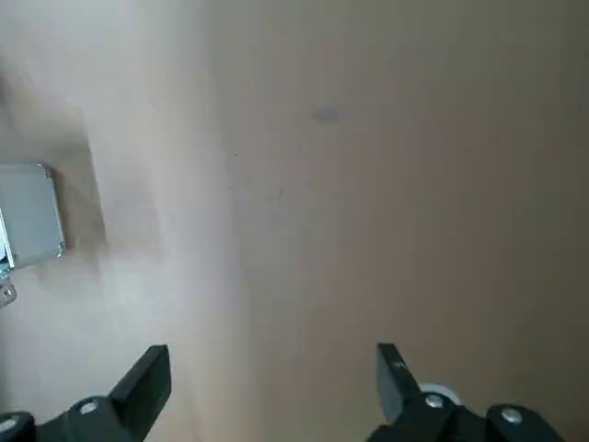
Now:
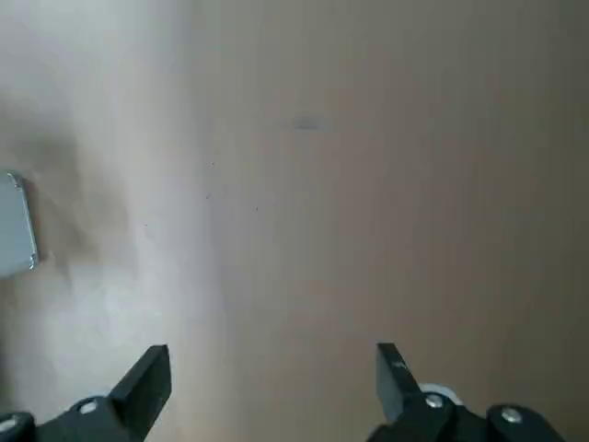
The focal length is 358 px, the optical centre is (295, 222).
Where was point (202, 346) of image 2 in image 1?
[221, 335]
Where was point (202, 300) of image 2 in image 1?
[222, 290]
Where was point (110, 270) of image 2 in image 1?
[133, 258]
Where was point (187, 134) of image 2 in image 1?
[210, 127]
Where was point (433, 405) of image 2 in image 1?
on the gripper
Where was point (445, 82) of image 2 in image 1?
[467, 76]
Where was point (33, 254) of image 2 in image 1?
[61, 242]
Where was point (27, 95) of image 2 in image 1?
[55, 87]
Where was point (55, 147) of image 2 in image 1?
[82, 138]
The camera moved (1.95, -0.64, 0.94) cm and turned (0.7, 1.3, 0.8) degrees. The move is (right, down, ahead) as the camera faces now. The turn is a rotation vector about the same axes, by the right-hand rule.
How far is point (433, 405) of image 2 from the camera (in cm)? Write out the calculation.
Match in image 1: it moves with the camera, so can't triangulate
Estimated depth ≈ 9.8 cm
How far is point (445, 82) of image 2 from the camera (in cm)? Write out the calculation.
Match in image 1: (467, 76)
Lens distortion: small
With the camera's turn undone = (467, 76) rotated by (-0.7, -1.3, -0.8) degrees = (454, 80)
Parallax in x = 454 - 445 = 9 px, too small to triangulate
Estimated depth ≈ 54.6 cm
